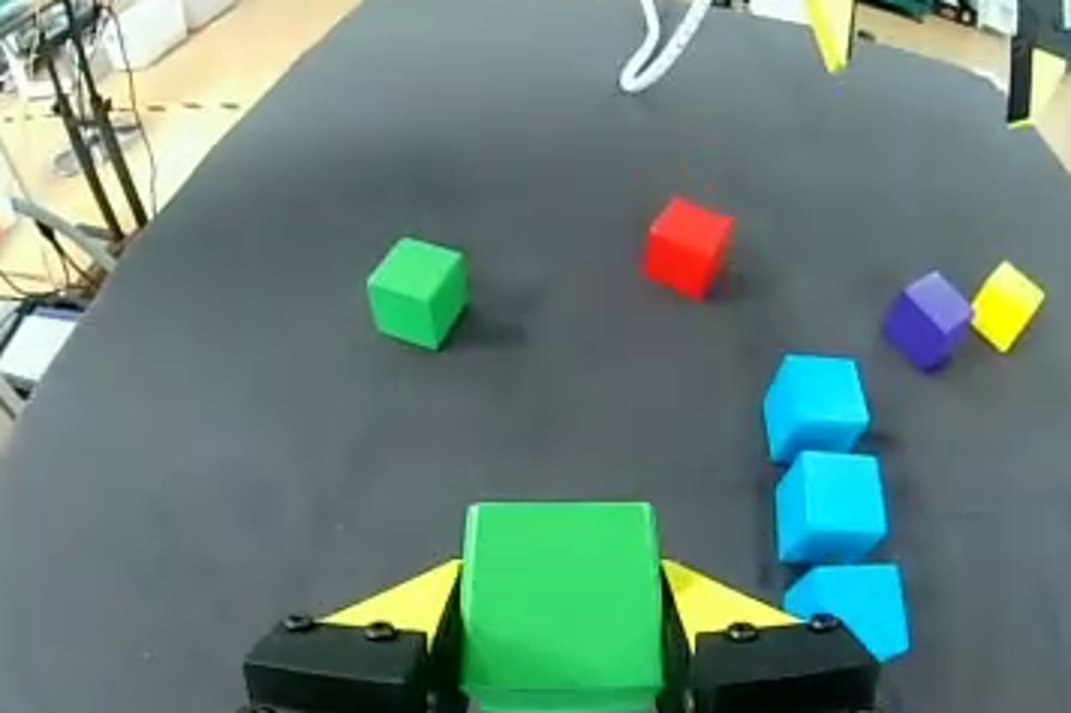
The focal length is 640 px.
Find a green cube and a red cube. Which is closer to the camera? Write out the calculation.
Green cube: at (561, 573), depth ~ 8.8 cm
Red cube: at (690, 242), depth ~ 27.5 cm
Compare the depths: 8.8 < 27.5
Answer: green cube
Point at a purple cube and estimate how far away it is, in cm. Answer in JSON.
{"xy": [931, 317], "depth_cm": 25.8}
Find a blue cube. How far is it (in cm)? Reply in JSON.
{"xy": [828, 503], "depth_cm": 19.2}
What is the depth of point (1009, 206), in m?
0.385
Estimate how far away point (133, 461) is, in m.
0.209
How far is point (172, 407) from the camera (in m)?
0.228
